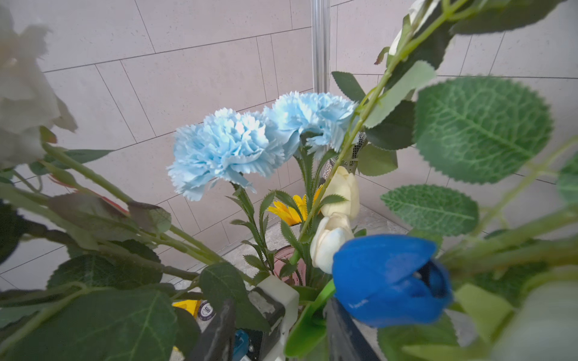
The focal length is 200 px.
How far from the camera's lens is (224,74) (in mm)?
448

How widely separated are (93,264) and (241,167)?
80mm

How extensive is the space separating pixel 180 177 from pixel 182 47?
1.318 ft

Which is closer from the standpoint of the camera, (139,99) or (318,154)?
(318,154)

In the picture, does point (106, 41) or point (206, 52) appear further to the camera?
point (206, 52)

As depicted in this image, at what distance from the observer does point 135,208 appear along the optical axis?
11.7 centimetres

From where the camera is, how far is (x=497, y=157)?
0.213 ft

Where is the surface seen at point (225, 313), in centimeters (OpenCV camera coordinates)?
(-2.2, 4.6, 8.0)

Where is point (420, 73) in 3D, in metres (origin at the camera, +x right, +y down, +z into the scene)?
(0.066, -0.051, 0.096)

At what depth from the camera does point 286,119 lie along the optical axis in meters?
0.13

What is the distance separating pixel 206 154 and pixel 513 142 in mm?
123

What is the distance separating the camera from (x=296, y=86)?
0.55 metres

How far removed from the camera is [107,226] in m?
0.10

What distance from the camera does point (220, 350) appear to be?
0.06 meters

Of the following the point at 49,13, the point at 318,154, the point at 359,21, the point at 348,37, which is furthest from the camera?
the point at 348,37

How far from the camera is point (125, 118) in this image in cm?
38.7

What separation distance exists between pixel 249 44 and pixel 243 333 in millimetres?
502
